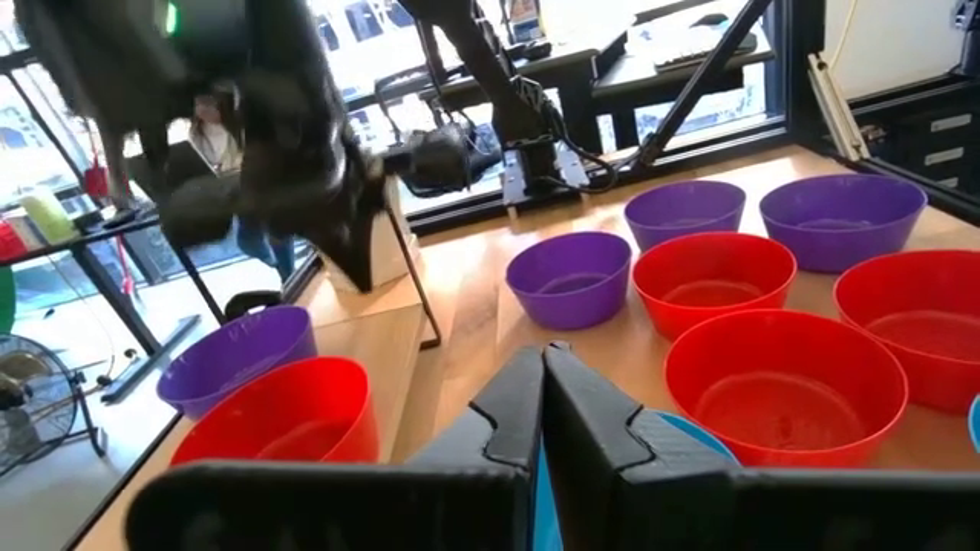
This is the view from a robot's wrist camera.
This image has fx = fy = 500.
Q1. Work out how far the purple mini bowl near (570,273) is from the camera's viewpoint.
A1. about 20.4 inches

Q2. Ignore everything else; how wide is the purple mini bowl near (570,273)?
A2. about 4.5 inches

